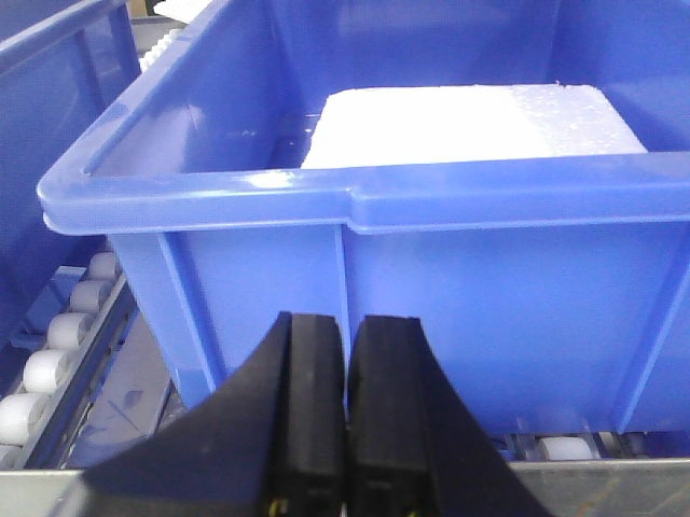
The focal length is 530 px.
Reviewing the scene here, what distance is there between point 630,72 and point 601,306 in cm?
27.6

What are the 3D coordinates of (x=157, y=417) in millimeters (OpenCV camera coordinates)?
(-91, 95, 279)

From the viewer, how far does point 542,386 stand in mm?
260

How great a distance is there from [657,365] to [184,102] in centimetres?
27.6

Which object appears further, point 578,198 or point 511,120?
point 511,120

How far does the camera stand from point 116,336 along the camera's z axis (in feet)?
1.291

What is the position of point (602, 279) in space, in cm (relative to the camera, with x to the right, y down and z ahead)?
(10.8, 1.8, 21.7)

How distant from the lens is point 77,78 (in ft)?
1.464

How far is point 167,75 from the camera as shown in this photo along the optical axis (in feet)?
0.933

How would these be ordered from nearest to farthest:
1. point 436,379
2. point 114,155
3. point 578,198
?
point 436,379 < point 578,198 < point 114,155

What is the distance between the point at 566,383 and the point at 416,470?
215mm

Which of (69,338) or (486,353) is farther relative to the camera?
(69,338)

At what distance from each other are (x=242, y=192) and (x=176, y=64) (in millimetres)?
158

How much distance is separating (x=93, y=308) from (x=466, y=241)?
0.985ft

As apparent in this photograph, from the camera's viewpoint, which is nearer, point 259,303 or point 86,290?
point 259,303

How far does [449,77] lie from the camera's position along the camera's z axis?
610mm

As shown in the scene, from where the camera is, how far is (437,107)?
0.447 metres

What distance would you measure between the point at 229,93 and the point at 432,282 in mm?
255

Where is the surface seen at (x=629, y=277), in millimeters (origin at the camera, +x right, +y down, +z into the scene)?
(119, 17, 216)

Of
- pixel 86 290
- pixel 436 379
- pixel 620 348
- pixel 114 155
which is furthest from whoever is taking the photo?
pixel 86 290

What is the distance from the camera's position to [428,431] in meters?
0.080

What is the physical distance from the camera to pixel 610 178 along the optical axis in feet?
0.557

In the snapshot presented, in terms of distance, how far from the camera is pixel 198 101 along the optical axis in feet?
1.082
